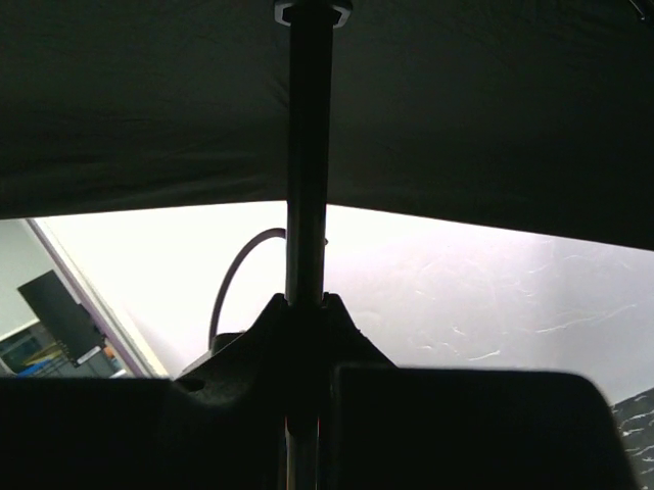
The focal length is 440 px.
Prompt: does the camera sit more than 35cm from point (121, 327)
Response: yes

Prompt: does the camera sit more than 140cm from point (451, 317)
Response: no

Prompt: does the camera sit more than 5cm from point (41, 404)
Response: no

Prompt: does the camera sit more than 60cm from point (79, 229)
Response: yes

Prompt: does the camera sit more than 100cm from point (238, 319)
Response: no

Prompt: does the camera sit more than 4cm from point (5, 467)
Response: no

